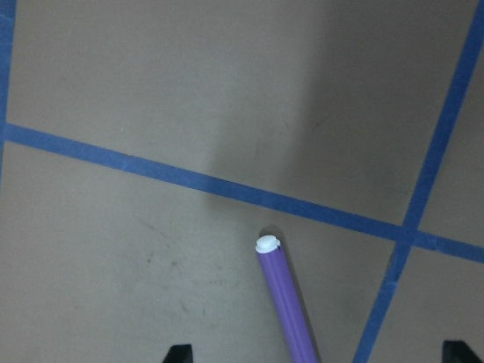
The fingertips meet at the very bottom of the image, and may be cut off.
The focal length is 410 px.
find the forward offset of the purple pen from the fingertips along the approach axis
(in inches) 3.6 inches
